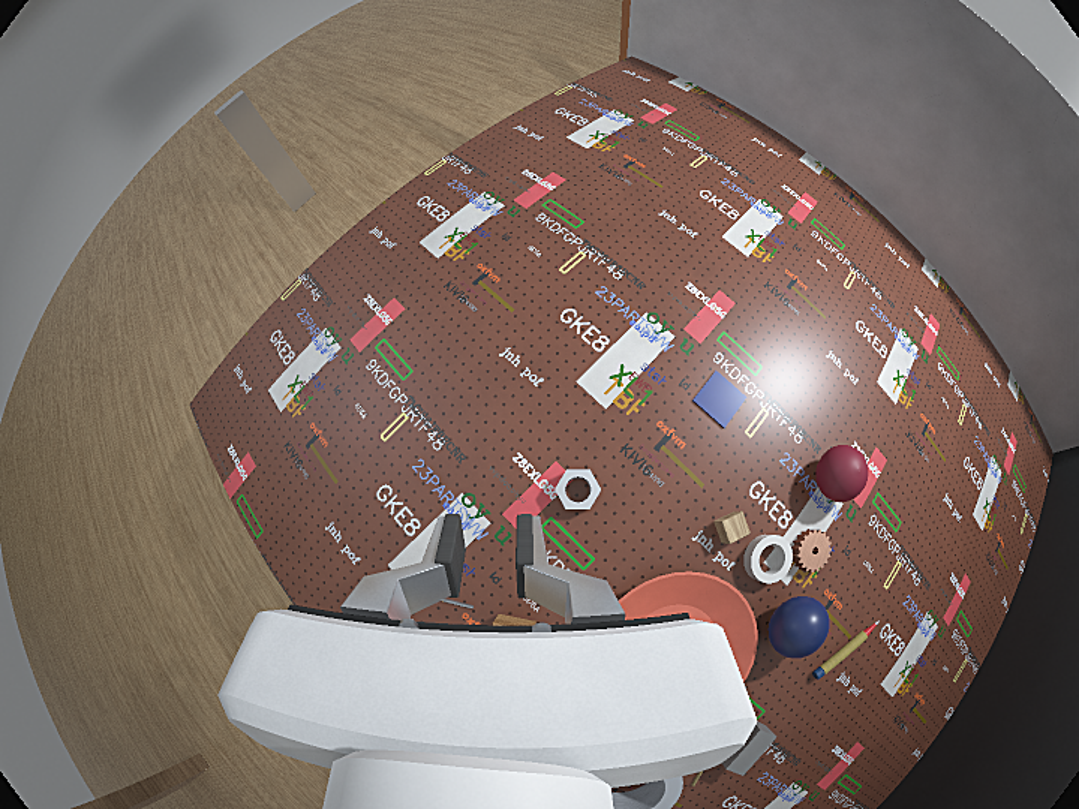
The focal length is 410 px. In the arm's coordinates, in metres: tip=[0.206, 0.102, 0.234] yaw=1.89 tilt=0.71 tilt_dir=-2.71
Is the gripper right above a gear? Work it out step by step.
Gear: at (811, 550)
Going straight down, the gripper lands at: (540, 518)
Gap right in the picture ≈ 0.288 m
Gap up in the picture ≈ -0.058 m
Picture right, in the arm's axes = (cos(yaw), sin(yaw)) = (cos(1.89), sin(1.89)) = (-0.314, 0.949)
Picture up, in the arm's axes = (-sin(yaw), cos(yaw)) = (-0.949, -0.314)
Move = gap right × picture right + gap up × picture up = 0.288 × (-0.314, 0.949) + (-0.058) × (-0.949, -0.314) = (-0.035, 0.292) m
Goal = tip + move = (0.206, 0.102) + (-0.035, 0.292) = (0.171, 0.394) m
Distance to move = √((-0.035)² + 0.292²) = 0.294 m
Lined up (within 0.02 m)? 0.294 ≥ 0.02, so no
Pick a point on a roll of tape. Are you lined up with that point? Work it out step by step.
Roll of tape: at (780, 564)
Going straight down, the gripper lands at: (540, 518)
Gap right in the picture ≈ 0.251 m
Gap up in the picture ≈ -0.067 m
Picture right, in the arm's axes = (cos(yaw), sin(yaw)) = (cos(1.89), sin(1.89)) = (-0.314, 0.949)
Picture up, in the arm's axes = (-sin(yaw), cos(yaw)) = (-0.949, -0.314)
Move = gap right × picture right + gap up × picture up = 0.251 × (-0.314, 0.949) + (-0.067) × (-0.949, -0.314) = (-0.015, 0.259) m
Goal = tip + move = (0.206, 0.102) + (-0.015, 0.259) = (0.191, 0.361) m
Distance to move = √((-0.015)² + 0.259²) = 0.259 m
Lined up (within 0.02 m)? 0.259 ≥ 0.02, so no
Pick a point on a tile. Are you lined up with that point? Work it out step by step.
Tile: at (720, 399)
Going straight down, the gripper lands at: (540, 518)
Gap right in the picture ≈ 0.197 m
Gap up in the picture ≈ 0.115 m
Picture right, in the arm's axes = (cos(yaw), sin(yaw)) = (cos(1.89), sin(1.89)) = (-0.314, 0.949)
Picture up, in the arm's axes = (-sin(yaw), cos(yaw)) = (-0.949, -0.314)
Move = gap right × picture right + gap up × picture up = 0.197 × (-0.314, 0.949) + 0.115 × (-0.949, -0.314) = (-0.171, 0.151) m
Goal = tip + move = (0.206, 0.102) + (-0.171, 0.151) = (0.035, 0.253) m
Distance to move = √((-0.171)² + 0.151²) = 0.228 m
Lined up (within 0.02 m)? 0.228 ≥ 0.02, so no
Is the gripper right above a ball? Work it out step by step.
Ball: at (799, 626)
Going straight down, the gripper lands at: (540, 518)
Gap right in the picture ≈ 0.247 m
Gap up in the picture ≈ -0.125 m
Picture right, in the arm's axes = (cos(yaw), sin(yaw)) = (cos(1.89), sin(1.89)) = (-0.314, 0.949)
Picture up, in the arm's axes = (-sin(yaw), cos(yaw)) = (-0.949, -0.314)
Move = gap right × picture right + gap up × picture up = 0.247 × (-0.314, 0.949) + (-0.125) × (-0.949, -0.314) = (0.041, 0.274) m
Goal = tip + move = (0.206, 0.102) + (0.041, 0.274) = (0.247, 0.376) m
Distance to move = √(0.041² + 0.274²) = 0.277 m
Lined up (within 0.02 m)? 0.277 ≥ 0.02, so no
